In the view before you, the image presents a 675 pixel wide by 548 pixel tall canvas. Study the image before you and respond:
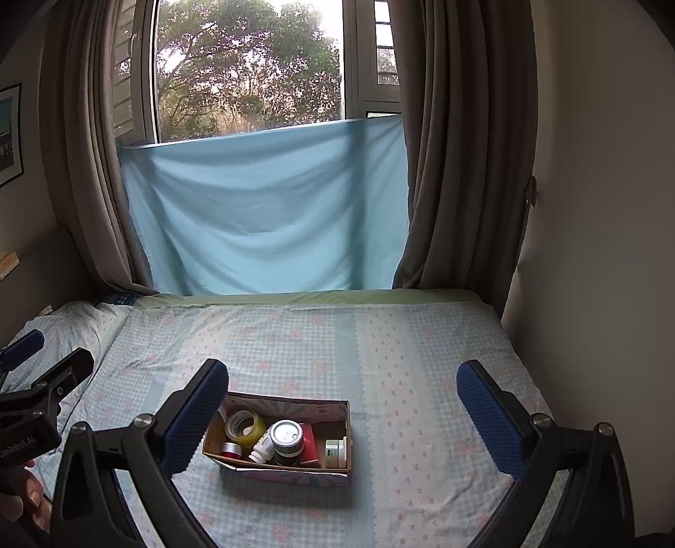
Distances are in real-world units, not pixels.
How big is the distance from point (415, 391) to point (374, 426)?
15.4cm

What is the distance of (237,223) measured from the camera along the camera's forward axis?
1.093 meters

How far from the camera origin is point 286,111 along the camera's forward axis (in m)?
0.909

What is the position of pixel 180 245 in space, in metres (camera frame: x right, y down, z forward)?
(-0.763, -0.145, 1.154)

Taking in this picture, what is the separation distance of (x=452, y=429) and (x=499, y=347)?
0.349 m

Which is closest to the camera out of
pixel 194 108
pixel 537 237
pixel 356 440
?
pixel 356 440

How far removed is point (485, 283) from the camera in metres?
1.031

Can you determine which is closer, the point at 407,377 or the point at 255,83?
the point at 407,377

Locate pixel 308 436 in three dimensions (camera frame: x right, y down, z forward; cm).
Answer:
(-6.6, 36.3, 52.5)

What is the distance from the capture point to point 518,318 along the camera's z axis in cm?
92.0

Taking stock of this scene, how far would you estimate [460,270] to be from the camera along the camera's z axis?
100.9 centimetres

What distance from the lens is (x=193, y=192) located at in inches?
40.04

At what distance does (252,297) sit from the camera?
3.355ft

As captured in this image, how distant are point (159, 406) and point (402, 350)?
762 millimetres

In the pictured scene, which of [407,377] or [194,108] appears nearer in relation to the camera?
[407,377]

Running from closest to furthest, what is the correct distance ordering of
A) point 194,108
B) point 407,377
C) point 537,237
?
point 407,377 < point 537,237 < point 194,108

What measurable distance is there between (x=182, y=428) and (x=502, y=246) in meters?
1.099

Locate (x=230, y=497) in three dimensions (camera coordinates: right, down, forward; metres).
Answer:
(-0.243, 0.493, 0.409)

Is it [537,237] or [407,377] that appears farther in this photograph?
[537,237]

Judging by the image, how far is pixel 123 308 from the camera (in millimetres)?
914

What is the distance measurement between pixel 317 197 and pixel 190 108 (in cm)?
70.5

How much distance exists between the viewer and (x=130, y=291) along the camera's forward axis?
101.5 centimetres
